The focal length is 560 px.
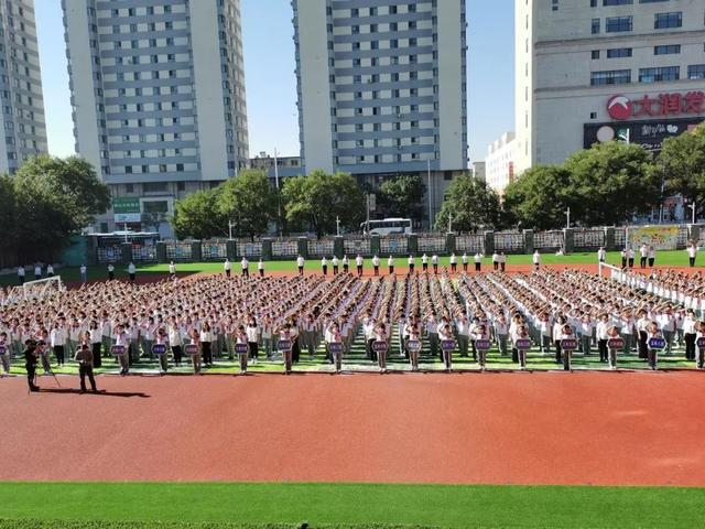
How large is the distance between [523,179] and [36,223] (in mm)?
44043

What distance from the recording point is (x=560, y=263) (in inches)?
1561

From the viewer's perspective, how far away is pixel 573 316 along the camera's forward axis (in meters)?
16.9

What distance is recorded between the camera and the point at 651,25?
70.1 m

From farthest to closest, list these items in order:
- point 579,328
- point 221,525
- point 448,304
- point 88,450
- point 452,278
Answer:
1. point 452,278
2. point 448,304
3. point 579,328
4. point 88,450
5. point 221,525

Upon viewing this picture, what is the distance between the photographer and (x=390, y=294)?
24.6m

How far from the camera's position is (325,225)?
65125 millimetres

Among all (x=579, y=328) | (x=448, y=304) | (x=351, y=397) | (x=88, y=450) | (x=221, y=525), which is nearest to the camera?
(x=221, y=525)

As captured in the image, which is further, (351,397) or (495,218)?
(495,218)

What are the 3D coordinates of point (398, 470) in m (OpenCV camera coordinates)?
(0.77, 3.48, 9.53)

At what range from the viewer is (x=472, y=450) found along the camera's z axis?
1026 cm

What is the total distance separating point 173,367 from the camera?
56.2 feet

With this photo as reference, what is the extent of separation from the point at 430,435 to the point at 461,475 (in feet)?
5.49

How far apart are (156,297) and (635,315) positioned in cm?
1908

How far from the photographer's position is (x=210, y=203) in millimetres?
63469

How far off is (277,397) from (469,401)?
15.0ft

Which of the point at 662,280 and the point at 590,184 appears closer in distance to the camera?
the point at 662,280

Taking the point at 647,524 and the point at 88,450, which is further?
the point at 88,450

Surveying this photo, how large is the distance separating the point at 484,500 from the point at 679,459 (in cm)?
382

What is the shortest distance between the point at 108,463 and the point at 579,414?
9.32m

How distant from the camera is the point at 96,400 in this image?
45.6ft

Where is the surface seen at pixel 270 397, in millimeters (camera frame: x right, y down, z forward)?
(-1994, 3226, 13688)

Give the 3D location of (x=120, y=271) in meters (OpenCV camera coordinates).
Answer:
(-19.16, 0.59, 46.53)
